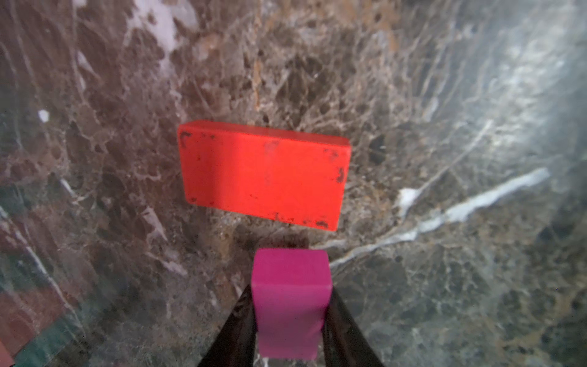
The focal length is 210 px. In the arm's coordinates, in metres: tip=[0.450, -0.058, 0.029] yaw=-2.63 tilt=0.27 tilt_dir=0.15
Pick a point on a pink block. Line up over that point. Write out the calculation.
Pink block: at (292, 278)
Spot straight below the gripper: (288, 294)
Gap right in the picture ≈ 0.005 m
Gap up in the picture ≈ 0.023 m
Picture right, in the arm's axes = (cos(yaw), sin(yaw)) = (cos(-2.63), sin(-2.63)) = (-0.872, -0.490)
Picture up, in the arm's axes = (-sin(yaw), cos(yaw)) = (0.490, -0.872)
Move = gap right * picture right + gap up * picture up = 0.005 * (-0.872, -0.490) + 0.023 * (0.490, -0.872) = (0.007, -0.023) m
Target = tip + move = (0.450, -0.058) + (0.007, -0.023) = (0.457, -0.081) m
Length of the move = sqrt(0.007^2 + (-0.023)^2) = 0.024 m
Already lined up (within 0.02 m)? 0.024 >= 0.02, so no
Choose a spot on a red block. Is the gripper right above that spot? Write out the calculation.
Red block: at (270, 173)
Spot straight below the gripper: (288, 294)
Gap right in the picture ≈ -0.006 m
Gap up in the picture ≈ 0.057 m
Picture right, in the arm's axes = (cos(yaw), sin(yaw)) = (cos(-2.63), sin(-2.63)) = (-0.872, -0.490)
Picture up, in the arm's axes = (-sin(yaw), cos(yaw)) = (0.490, -0.872)
Move = gap right * picture right + gap up * picture up = -0.006 * (-0.872, -0.490) + 0.057 * (0.490, -0.872) = (0.033, -0.047) m
Target = tip + move = (0.450, -0.058) + (0.033, -0.047) = (0.483, -0.105) m
Length of the move = sqrt(0.033^2 + (-0.047)^2) = 0.057 m
Lined up (within 0.02 m)? 0.057 >= 0.02, so no
